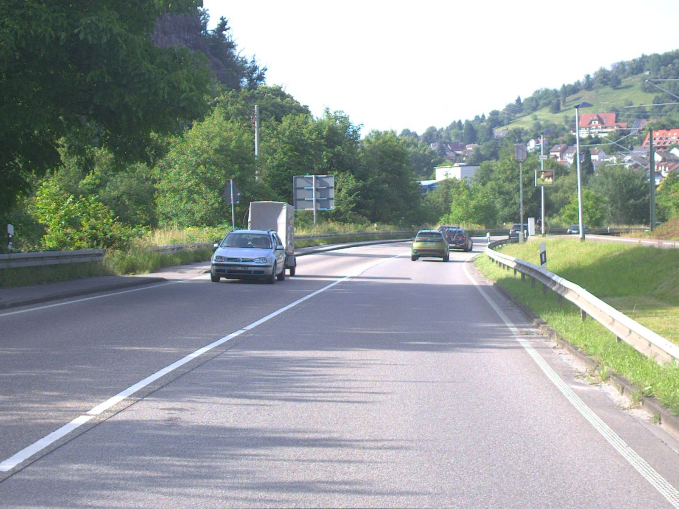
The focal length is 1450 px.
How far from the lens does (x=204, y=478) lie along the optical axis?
902 centimetres

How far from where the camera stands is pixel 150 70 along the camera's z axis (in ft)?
99.5

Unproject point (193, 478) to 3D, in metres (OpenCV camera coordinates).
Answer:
(-0.91, 1.39, 9.05)

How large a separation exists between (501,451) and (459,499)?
1.91 metres

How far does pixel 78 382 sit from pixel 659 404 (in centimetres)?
557

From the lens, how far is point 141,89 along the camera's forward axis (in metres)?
30.8

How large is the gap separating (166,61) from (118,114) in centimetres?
178

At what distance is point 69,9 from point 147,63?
2.11m

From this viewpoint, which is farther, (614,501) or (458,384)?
(458,384)

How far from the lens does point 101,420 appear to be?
454 inches

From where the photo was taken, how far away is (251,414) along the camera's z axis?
12145 mm

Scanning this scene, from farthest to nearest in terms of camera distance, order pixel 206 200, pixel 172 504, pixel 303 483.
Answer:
pixel 206 200
pixel 303 483
pixel 172 504

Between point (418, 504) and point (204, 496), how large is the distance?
124 cm

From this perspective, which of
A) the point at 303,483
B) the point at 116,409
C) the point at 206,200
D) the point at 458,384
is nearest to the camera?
the point at 303,483

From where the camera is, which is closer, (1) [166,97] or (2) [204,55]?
(1) [166,97]

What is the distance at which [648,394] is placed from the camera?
1269cm

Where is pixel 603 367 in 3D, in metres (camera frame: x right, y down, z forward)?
(2.87, 1.21, 15.81)

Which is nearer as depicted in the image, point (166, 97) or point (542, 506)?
point (542, 506)

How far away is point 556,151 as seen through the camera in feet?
206

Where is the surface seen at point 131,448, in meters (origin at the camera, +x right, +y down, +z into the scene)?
(-1.44, 1.34, 10.06)

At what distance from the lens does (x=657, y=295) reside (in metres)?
31.0

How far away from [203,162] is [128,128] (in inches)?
1502

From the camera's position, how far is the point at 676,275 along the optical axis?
32.4 meters
